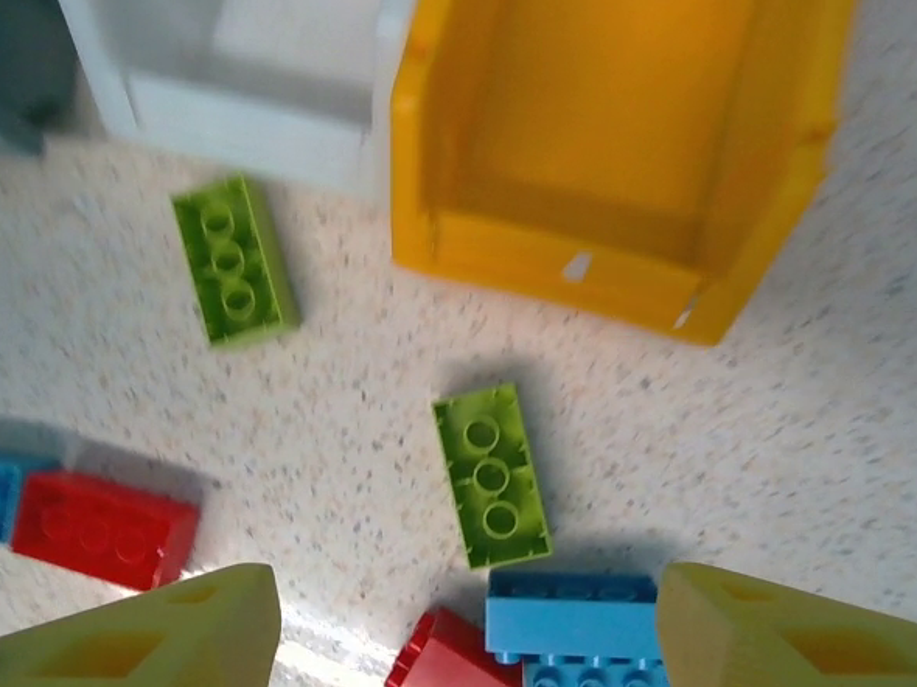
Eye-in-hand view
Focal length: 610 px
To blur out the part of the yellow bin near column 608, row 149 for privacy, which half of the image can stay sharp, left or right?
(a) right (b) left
(b) left
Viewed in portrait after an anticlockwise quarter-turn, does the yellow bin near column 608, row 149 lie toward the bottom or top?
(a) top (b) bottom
(a) top
